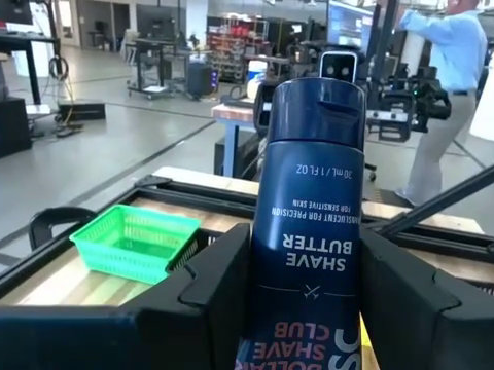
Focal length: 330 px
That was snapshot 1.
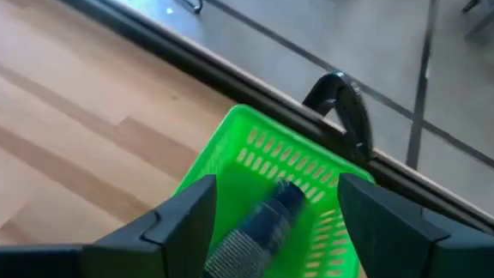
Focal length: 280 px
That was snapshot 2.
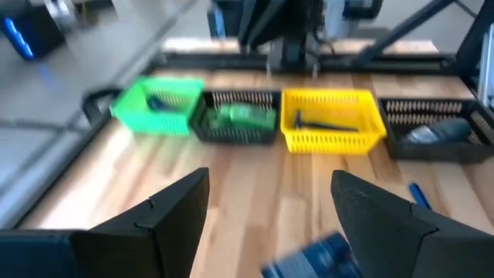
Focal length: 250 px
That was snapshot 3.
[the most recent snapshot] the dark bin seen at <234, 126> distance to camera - 17.4 inches
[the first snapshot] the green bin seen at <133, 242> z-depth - 22.5 inches
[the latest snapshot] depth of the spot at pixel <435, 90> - 20.2 inches
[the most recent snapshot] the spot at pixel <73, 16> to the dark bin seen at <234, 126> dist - 169.2 inches
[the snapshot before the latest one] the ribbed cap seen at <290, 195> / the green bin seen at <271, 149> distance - 1.4 inches
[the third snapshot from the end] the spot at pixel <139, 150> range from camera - 147.8 inches
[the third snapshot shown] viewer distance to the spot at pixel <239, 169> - 16.0 inches
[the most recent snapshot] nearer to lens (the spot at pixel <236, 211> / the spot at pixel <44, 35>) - the spot at pixel <236, 211>
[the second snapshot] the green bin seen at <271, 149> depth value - 7.9 inches
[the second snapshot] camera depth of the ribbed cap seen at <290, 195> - 7.7 inches
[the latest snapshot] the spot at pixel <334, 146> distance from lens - 15.6 inches
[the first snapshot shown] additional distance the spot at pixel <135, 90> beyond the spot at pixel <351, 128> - 224.6 inches
